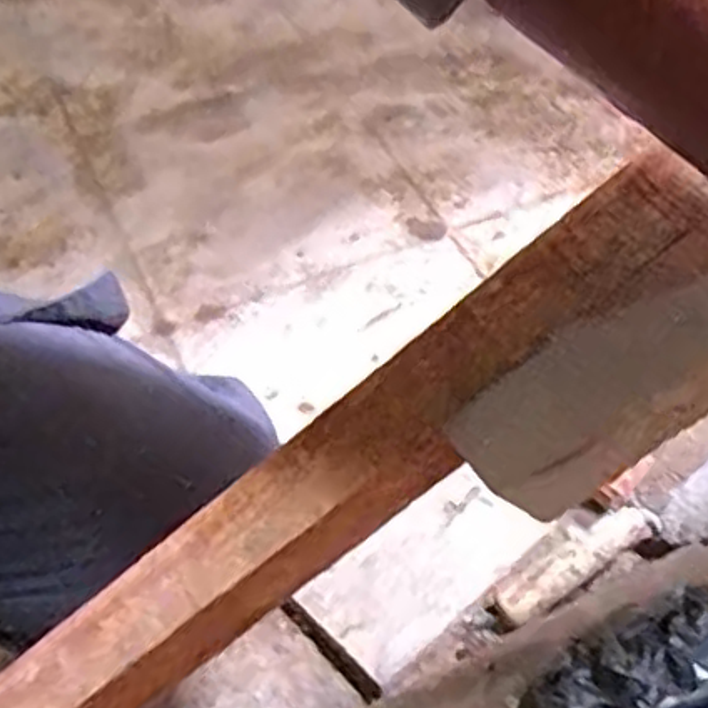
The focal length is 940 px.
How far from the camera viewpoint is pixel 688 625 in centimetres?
55.5

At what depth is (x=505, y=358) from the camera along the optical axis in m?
0.307

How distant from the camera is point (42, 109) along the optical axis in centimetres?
104.3

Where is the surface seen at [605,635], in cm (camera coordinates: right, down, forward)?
(16.2, 18.2, 59.3)

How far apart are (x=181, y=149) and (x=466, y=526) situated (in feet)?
1.754

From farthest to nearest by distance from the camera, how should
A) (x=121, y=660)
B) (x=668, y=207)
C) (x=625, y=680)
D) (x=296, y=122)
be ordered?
(x=296, y=122) > (x=625, y=680) > (x=121, y=660) > (x=668, y=207)

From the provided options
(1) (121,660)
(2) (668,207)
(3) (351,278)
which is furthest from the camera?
(3) (351,278)

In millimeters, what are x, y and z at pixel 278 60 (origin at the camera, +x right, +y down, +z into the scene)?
(-88, -343, 1118)

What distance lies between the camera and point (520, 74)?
3.524 ft

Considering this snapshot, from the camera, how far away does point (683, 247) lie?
289 mm

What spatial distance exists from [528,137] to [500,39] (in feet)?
0.576

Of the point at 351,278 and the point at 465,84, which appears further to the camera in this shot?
the point at 465,84

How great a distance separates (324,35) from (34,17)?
0.350 m

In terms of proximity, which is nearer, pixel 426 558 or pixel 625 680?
pixel 625 680

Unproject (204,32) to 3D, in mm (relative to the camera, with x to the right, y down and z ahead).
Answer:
(-179, -387, 1157)

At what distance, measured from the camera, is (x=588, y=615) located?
0.648 metres

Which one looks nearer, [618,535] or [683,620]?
[683,620]

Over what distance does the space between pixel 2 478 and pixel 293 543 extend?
0.191 m

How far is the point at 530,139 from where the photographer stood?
1022 mm

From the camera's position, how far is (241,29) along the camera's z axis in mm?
1164

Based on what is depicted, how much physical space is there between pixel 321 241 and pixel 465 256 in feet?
0.465

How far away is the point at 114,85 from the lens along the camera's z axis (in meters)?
1.075

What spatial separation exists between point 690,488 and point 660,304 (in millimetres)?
499
